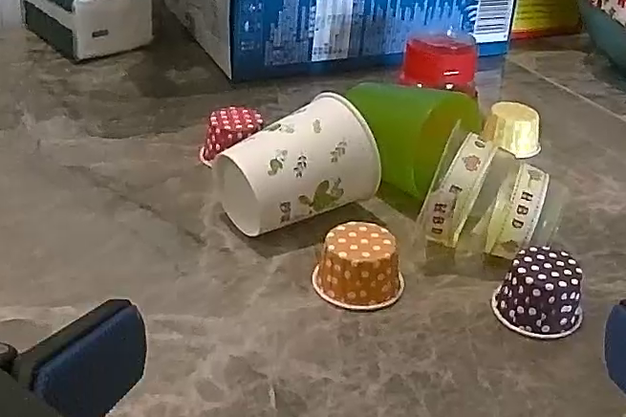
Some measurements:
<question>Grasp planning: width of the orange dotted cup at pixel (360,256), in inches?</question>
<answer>Around 1.7 in, I'd say.</answer>
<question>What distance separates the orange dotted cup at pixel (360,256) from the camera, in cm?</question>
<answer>About 36.8 cm.</answer>
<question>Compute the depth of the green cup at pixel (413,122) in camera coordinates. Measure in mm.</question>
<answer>About 442 mm from the camera.</answer>
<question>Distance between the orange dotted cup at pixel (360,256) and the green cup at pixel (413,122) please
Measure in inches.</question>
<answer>Somewhere around 4.2 in.</answer>
